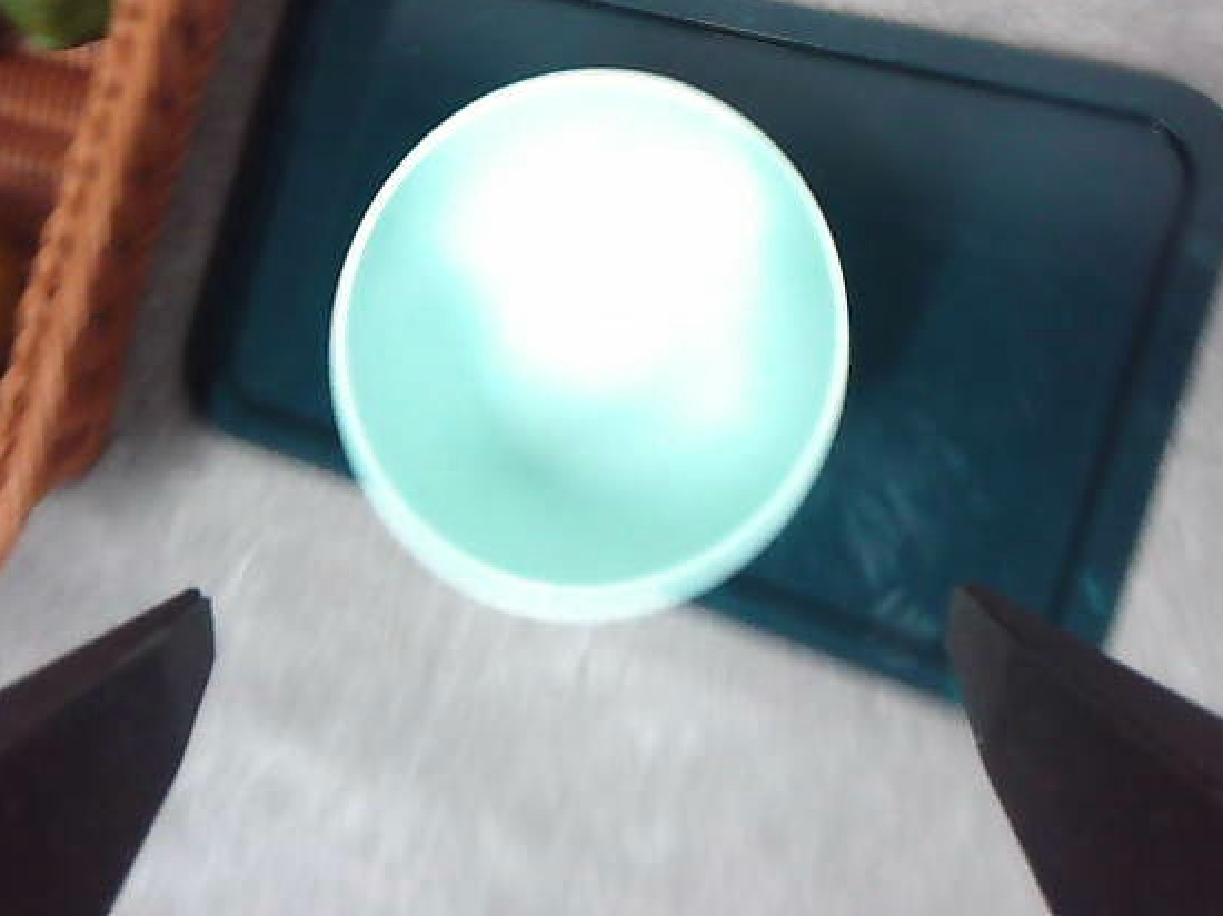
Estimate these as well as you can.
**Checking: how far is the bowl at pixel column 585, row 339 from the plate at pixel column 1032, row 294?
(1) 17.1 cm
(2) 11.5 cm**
2

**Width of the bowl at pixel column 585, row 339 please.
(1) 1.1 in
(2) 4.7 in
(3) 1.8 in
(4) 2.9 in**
2

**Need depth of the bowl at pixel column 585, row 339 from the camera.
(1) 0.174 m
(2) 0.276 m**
2

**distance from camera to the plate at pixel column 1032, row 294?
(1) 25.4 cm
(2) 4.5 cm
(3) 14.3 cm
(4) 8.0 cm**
1

